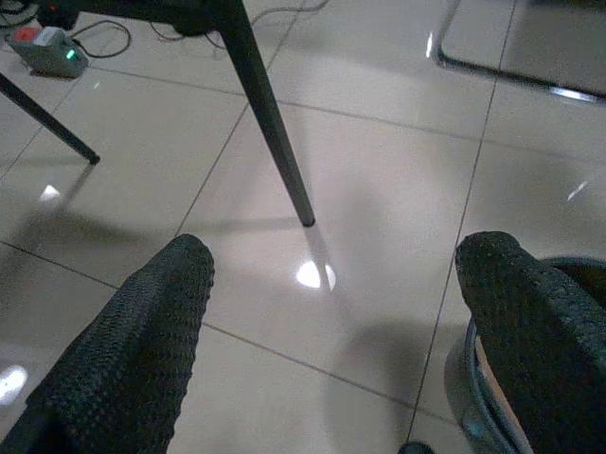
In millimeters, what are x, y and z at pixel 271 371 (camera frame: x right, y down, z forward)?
(-69, 263, 693)

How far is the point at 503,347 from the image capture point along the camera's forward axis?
0.081 meters

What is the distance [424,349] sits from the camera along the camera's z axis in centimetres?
67.3

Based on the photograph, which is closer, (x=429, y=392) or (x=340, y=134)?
(x=429, y=392)

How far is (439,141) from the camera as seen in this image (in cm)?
83.7

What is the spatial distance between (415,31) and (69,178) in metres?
0.940

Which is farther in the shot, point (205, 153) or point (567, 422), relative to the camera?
point (205, 153)

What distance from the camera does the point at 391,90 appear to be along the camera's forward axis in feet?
2.973

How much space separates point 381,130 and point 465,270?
80.9 cm

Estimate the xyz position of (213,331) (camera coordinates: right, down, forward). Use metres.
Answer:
(-0.185, 0.203, 0.738)

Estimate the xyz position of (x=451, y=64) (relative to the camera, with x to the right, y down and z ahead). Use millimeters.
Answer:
(337, -385, 908)

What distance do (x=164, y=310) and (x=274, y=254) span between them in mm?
715

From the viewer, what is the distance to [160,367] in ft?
0.222

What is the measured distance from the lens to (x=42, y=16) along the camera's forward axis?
118.5 centimetres

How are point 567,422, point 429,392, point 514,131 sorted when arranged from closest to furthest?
point 567,422
point 429,392
point 514,131

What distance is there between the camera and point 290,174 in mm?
614

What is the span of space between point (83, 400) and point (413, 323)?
0.693 metres

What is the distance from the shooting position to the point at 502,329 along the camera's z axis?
81 millimetres

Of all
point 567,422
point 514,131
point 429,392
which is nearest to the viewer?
point 567,422

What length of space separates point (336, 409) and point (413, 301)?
0.767ft

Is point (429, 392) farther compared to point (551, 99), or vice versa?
point (551, 99)

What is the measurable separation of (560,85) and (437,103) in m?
0.266

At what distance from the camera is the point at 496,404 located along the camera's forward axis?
421mm
